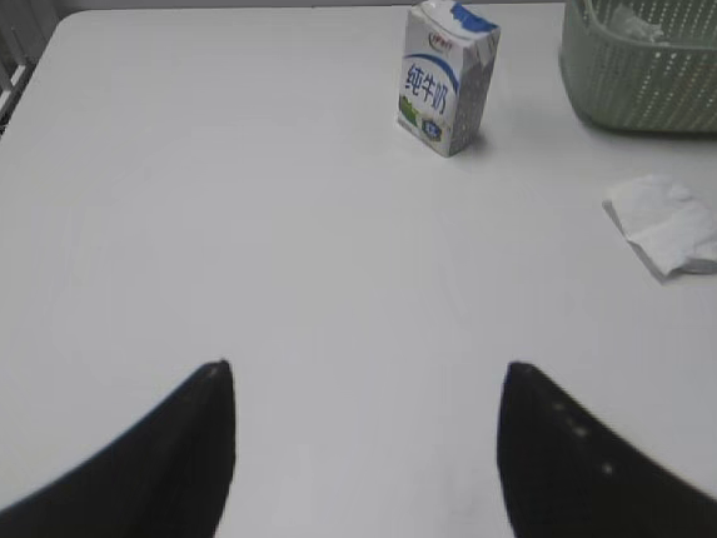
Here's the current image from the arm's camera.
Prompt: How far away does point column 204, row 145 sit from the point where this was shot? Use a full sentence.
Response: The camera is separated from point column 204, row 145 by 0.519 m.

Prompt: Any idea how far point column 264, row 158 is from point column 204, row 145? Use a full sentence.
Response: The segment joining point column 264, row 158 and point column 204, row 145 has a length of 0.054 m.

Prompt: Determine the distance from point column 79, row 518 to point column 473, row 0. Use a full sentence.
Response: Taking depth into account, point column 79, row 518 and point column 473, row 0 are 0.675 m apart.

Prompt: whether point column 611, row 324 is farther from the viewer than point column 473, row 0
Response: No.

